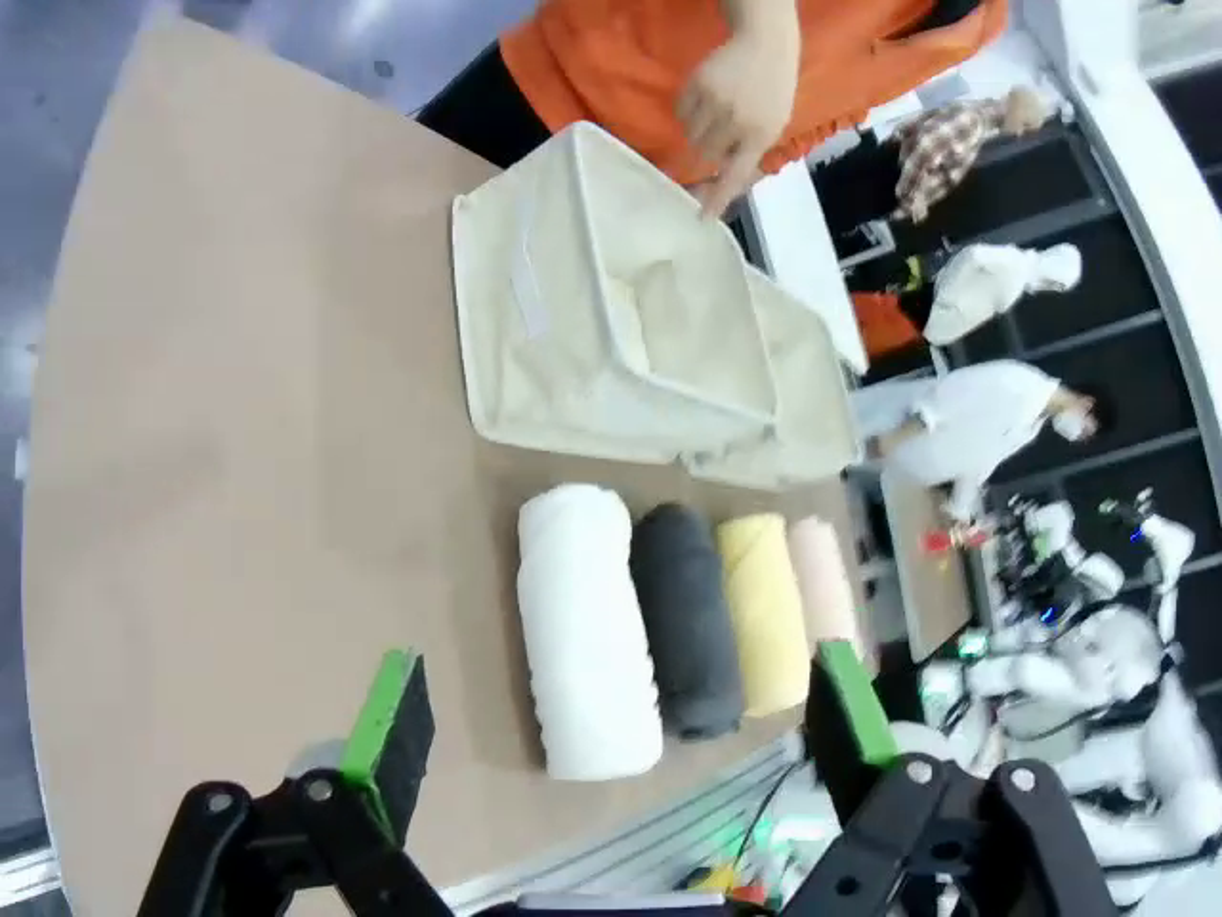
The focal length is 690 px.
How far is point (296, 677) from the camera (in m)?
0.342
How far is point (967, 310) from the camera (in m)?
3.035
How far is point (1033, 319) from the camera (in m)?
3.998
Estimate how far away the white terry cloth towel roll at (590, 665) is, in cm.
47.6
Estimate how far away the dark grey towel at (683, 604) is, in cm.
60.2
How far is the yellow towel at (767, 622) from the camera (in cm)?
73.6
